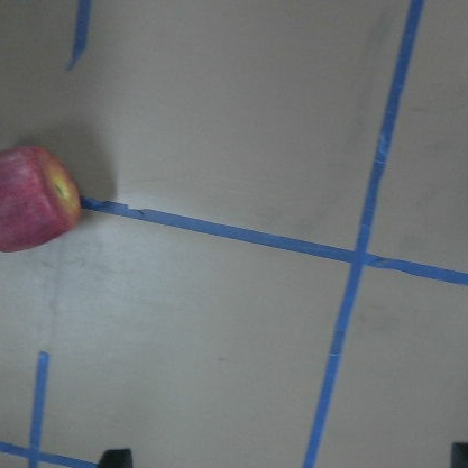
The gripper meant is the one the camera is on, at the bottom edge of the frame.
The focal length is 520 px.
- Moving forward 30 cm along where it's aimed, does the hand stay short of the red blocky apple? Format: JSON
- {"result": false}
- Alignment to the red blocky apple, two components please: lateral and vertical. Give it in centimetres. Format: JSON Use signs: + is left and down.
- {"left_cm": 17.4, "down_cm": -8.7}
